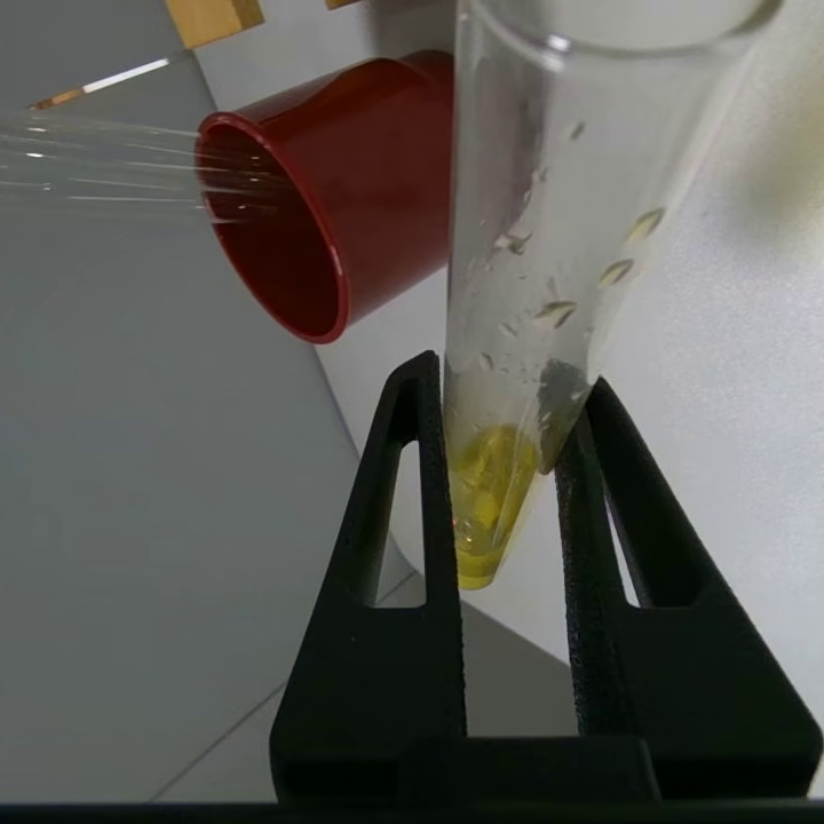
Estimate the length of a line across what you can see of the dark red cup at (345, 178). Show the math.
Physical size: about 7.3 cm
Opposite edges: (312, 81), (386, 300)
Size in pixels = sqrt((386 - 312)^2 + (300 - 81)^2) = 231 px
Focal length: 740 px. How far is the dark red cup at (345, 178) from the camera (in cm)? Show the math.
Distance = focal length * physical size / size in pixels = 740 * 7.3 / 231 = 23.4 cm
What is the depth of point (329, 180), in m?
0.22
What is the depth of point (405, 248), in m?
0.24
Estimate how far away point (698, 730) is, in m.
0.07
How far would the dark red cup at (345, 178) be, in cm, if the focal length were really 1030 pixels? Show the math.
Distance = focal length * physical size / size in pixels = 1030 * 7.3 / 231 = 32.5 cm
